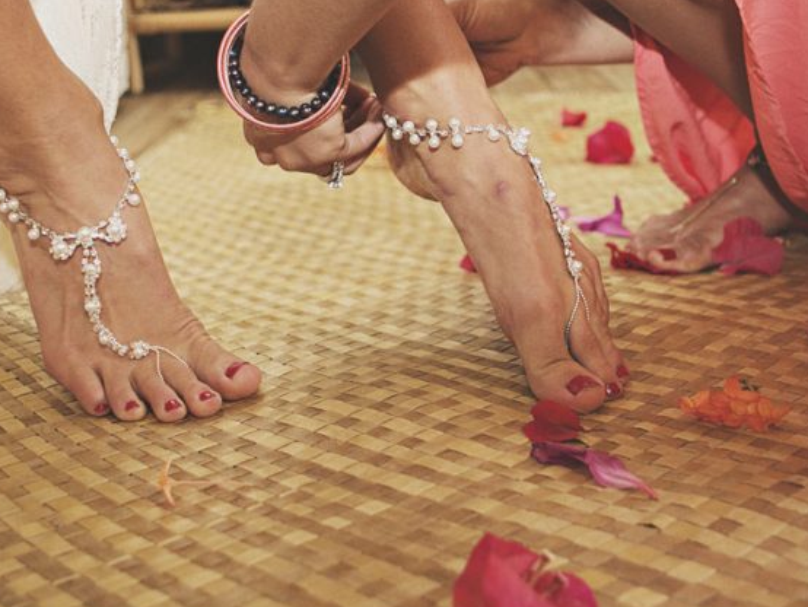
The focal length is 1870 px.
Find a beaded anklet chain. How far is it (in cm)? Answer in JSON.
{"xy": [521, 149], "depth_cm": 104.0}
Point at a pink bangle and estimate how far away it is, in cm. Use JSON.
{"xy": [255, 104], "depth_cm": 102.2}
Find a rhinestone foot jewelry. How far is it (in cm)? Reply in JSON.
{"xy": [86, 253], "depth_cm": 105.7}
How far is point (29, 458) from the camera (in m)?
0.993
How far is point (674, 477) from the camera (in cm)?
93.5
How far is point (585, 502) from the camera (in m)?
0.914
